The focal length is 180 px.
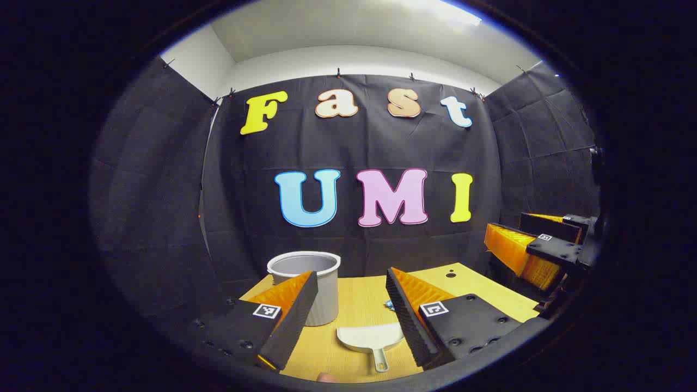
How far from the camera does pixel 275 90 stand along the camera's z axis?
0.80 m

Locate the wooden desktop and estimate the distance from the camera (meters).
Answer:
(365,297), 0.592 meters

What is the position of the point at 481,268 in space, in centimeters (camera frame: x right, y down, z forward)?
(85.6, 49.9, 78.2)

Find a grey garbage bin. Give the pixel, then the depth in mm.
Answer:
(328, 296), 405 mm

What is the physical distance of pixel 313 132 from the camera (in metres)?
0.80

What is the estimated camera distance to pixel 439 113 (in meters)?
0.80

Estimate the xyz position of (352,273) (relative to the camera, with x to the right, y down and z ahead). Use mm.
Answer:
(25, 414, 785)

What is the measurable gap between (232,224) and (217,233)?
0.401 feet

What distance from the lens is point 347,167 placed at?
79.8 centimetres

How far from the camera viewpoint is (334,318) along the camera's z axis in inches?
16.85

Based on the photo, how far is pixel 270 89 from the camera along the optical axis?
0.80 metres

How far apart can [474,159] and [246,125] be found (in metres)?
1.31

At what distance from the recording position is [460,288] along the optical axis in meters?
0.53

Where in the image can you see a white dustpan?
(370,337)

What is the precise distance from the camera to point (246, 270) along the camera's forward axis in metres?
0.77

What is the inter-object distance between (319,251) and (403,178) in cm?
56.0

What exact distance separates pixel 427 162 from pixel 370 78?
2.171 feet
